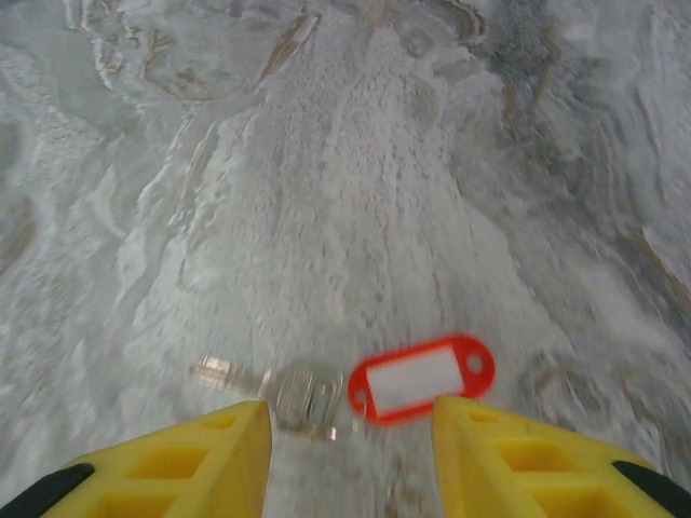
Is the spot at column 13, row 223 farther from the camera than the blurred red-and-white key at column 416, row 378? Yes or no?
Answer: yes
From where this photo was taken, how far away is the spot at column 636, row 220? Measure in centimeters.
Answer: 15.6 cm
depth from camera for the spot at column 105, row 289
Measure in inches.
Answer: 6.4 in
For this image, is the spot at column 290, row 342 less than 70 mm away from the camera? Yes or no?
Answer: no
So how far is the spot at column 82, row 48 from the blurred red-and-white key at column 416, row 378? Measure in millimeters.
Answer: 237 mm
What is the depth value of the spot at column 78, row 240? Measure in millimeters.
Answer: 172 mm
